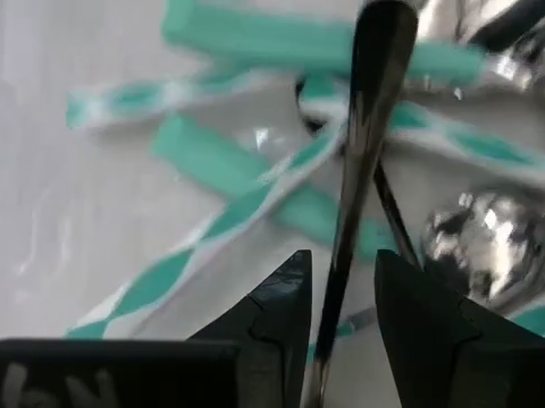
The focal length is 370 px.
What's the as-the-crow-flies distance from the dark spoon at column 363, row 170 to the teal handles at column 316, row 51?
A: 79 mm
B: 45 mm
B
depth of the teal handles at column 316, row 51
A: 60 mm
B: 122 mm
B
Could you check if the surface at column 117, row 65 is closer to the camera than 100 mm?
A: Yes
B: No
B
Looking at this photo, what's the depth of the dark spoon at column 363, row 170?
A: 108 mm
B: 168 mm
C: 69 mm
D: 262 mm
A
